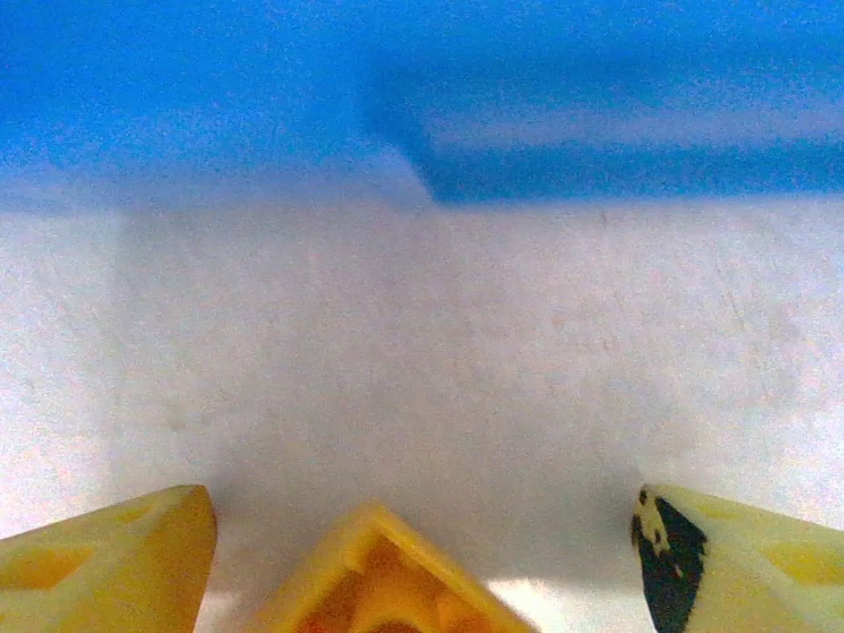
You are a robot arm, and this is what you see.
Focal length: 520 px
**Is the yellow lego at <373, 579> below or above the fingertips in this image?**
Below.

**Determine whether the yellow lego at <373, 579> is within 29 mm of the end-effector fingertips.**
Yes.

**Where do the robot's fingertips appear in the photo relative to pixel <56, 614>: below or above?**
Above.

